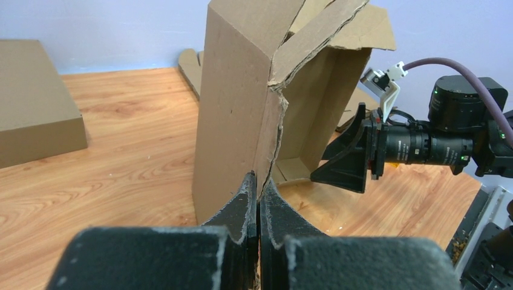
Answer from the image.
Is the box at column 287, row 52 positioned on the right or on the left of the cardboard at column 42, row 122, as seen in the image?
right
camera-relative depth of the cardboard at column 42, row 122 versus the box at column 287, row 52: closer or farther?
farther
